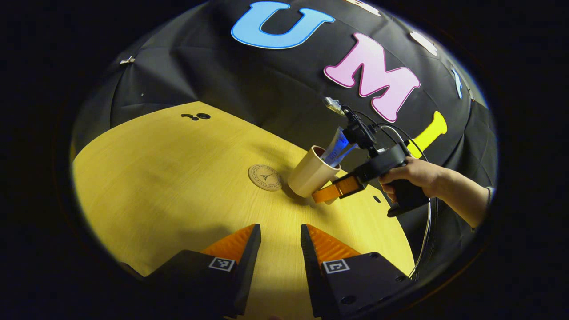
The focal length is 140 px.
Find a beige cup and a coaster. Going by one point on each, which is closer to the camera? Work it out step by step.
Beige cup: pixel (313, 172), depth ≈ 27.5 cm
Coaster: pixel (263, 174), depth ≈ 34.0 cm
Compare the depths: 27.5 < 34.0
Closer to the camera: beige cup
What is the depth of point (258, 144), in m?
0.45
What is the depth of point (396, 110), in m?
0.39
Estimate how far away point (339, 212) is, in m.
0.37
